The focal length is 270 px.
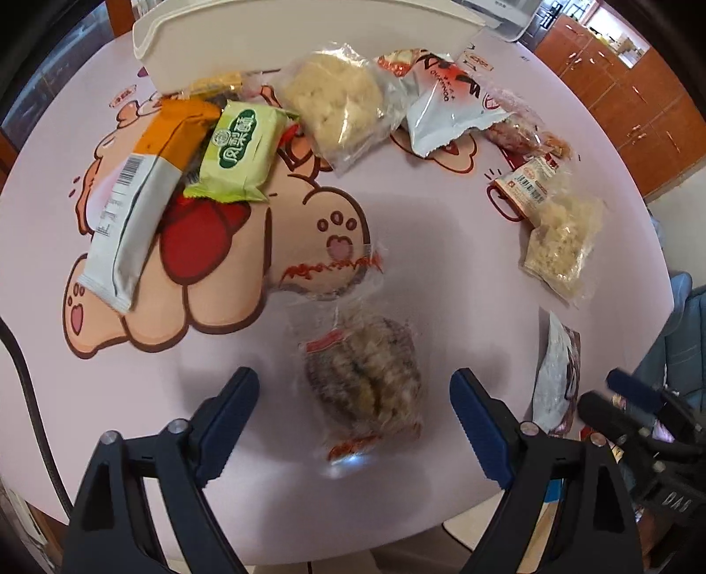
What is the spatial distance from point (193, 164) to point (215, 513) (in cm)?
19.7

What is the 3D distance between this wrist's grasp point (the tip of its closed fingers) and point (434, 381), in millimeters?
44

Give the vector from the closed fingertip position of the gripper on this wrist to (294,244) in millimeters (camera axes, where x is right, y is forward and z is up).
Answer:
(-29, 5, 63)

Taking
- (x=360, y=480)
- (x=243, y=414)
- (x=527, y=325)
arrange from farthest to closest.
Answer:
1. (x=527, y=325)
2. (x=360, y=480)
3. (x=243, y=414)

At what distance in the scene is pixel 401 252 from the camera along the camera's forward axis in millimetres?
145

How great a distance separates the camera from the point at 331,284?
13.4 cm

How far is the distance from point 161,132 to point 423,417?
0.694ft

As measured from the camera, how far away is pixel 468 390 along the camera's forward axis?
0.092 m

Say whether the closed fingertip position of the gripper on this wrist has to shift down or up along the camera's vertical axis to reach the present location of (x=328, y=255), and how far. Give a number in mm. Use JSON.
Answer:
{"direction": "up", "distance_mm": 57}

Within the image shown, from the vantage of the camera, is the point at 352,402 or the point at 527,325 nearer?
the point at 352,402

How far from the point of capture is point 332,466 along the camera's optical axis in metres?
0.113

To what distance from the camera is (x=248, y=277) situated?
128mm

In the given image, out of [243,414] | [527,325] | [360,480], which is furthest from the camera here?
[527,325]

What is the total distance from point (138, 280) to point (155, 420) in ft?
0.249

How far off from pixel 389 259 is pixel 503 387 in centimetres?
10.1

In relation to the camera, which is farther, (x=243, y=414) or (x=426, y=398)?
(x=426, y=398)

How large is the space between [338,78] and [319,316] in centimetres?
13.9

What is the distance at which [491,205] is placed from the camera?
16.6cm

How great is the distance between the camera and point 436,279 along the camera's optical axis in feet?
0.474

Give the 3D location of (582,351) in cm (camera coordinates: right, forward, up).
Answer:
(18.3, 15.4, -4.2)

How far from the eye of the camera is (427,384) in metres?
0.130

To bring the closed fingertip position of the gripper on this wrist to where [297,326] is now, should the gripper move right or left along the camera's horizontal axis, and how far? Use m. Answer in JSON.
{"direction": "left", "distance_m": 0.025}

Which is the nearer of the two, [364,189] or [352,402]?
[352,402]

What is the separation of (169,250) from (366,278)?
0.110 metres

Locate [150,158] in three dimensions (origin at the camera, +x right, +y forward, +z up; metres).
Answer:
(-0.108, 0.101, 0.075)

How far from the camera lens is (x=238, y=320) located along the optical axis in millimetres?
123

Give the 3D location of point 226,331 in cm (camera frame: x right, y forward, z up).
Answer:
(-6.0, 12.0, -1.6)
